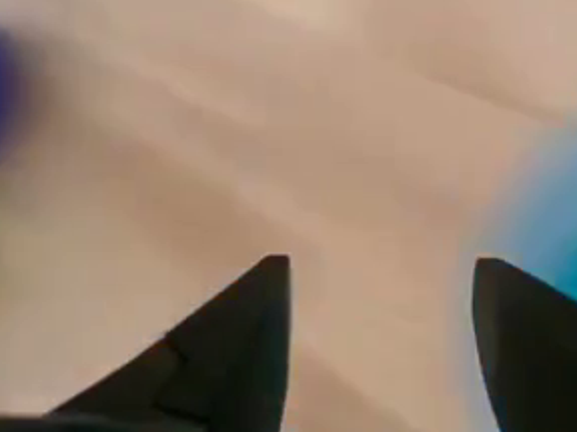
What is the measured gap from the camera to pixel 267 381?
0.085 meters

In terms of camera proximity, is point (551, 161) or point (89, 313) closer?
point (551, 161)

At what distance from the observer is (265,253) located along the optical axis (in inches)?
12.83

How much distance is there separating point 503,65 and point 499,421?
19.6 centimetres

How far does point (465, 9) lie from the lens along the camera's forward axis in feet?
0.873

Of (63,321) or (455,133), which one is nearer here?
(455,133)

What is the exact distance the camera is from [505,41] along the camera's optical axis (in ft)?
0.842

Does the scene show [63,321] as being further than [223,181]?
Yes

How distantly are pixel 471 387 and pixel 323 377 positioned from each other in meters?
0.071

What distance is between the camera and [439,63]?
0.273 m

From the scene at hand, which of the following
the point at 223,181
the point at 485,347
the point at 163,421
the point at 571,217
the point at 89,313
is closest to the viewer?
the point at 163,421

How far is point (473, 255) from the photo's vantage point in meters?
0.265

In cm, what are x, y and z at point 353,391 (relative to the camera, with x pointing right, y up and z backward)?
(3.0, -7.9, -29.7)

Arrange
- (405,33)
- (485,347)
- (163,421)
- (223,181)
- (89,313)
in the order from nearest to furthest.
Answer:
(163,421), (485,347), (405,33), (223,181), (89,313)

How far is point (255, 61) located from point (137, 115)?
88mm

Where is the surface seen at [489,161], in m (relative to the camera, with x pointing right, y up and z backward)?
(0.082, 0.023, -0.261)

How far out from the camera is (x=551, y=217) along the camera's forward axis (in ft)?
0.804

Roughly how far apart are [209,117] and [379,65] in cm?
10.2

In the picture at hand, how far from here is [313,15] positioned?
31.0cm

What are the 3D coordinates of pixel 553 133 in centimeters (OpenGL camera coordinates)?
(10.4, 3.2, -24.6)

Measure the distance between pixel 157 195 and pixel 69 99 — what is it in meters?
0.101

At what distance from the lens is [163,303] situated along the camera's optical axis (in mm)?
365

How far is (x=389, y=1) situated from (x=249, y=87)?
85mm
